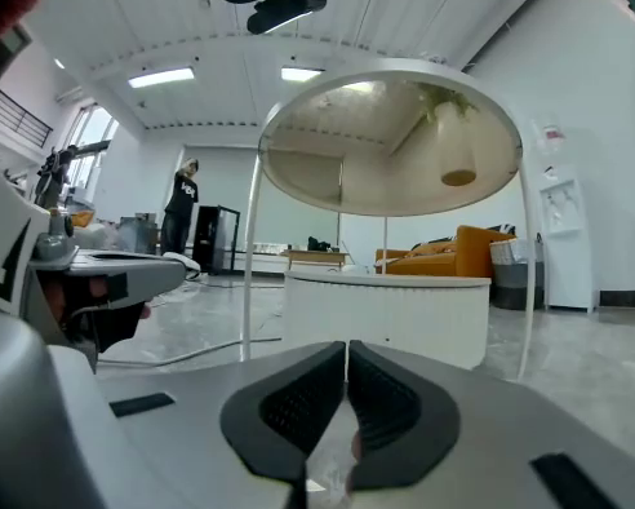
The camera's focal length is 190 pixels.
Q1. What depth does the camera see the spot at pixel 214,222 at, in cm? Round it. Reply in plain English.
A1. The distance from the camera to the spot at pixel 214,222 is 277 centimetres.

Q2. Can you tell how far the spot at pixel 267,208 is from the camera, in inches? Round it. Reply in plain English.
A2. The camera sees the spot at pixel 267,208 at a depth of 134 inches.

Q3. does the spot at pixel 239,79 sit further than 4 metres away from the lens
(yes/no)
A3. no

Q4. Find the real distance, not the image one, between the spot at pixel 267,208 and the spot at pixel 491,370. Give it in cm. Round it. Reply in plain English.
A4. The segment joining the spot at pixel 267,208 and the spot at pixel 491,370 has a length of 352 centimetres.

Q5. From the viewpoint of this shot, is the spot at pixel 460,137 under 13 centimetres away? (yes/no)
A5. no

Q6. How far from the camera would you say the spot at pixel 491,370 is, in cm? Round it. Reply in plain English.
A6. The range from the camera to the spot at pixel 491,370 is 28 centimetres.

